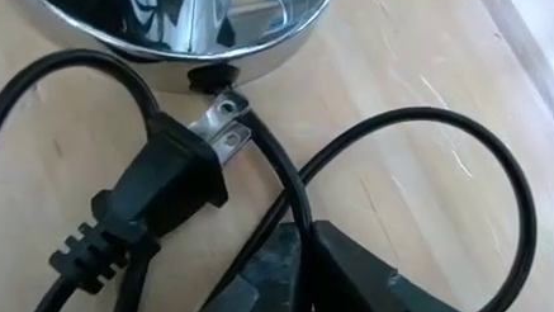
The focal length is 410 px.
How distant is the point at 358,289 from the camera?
6.9 centimetres

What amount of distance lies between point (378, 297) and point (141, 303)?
0.060 meters

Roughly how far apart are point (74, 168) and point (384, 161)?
85 millimetres

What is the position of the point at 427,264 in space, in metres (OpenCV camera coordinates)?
(0.042, 0.030, 0.114)

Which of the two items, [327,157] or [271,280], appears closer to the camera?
[271,280]

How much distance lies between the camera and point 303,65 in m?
0.125

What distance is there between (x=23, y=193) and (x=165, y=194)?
3.7cm

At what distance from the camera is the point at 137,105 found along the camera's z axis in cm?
11.2

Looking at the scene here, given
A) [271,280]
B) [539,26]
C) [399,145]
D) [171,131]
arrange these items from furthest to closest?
[539,26] > [399,145] > [171,131] > [271,280]

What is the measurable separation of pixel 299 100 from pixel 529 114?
7.8 cm

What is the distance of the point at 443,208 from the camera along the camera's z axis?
12.1 centimetres

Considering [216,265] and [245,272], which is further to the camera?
[216,265]

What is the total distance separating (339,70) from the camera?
127mm

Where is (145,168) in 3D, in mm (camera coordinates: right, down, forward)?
(-30, 3, 93)

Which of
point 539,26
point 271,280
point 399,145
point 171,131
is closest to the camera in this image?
point 271,280

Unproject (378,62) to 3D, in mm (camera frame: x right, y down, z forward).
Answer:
(31, -29, 130)

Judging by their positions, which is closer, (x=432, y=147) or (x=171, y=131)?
(x=171, y=131)

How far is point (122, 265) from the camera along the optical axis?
0.298ft

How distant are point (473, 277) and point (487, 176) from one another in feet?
0.104

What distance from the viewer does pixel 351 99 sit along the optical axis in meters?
0.125

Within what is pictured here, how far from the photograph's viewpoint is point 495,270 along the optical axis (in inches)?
4.69

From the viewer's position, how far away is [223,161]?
0.341 feet
